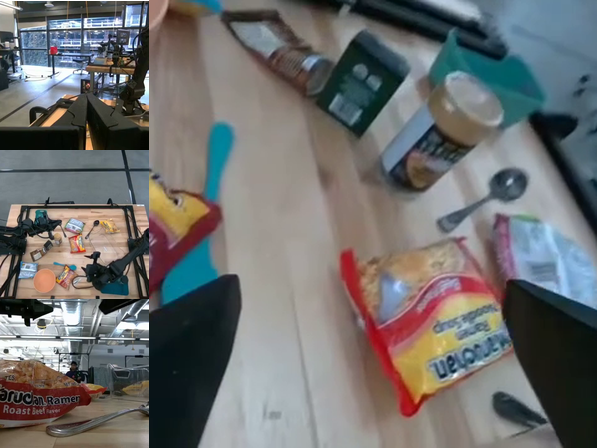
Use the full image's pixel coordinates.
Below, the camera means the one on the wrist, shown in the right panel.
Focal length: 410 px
Estimate the gripper-frame move that brings the fingertips to the jar near 444,131. (Unit: centimetres) A rough figure will do.
8 cm right, 1 cm up, 24 cm forward
The blue spatula near 193,271: how far in front of the fingers, along the direction the hand points (centimetres)? A rough figure will do.
About 13 cm
in my own camera frame should I move up or down so I'm pointing straight at the dark box near 362,81
Up
Measured only along the gripper's pointing direction, how far away from the fingertips is the dark box near 362,81 (centimetres)? A rough figure will do.
About 30 cm
which way to nudge the arm for the blue spatula near 193,271, left or right
Left
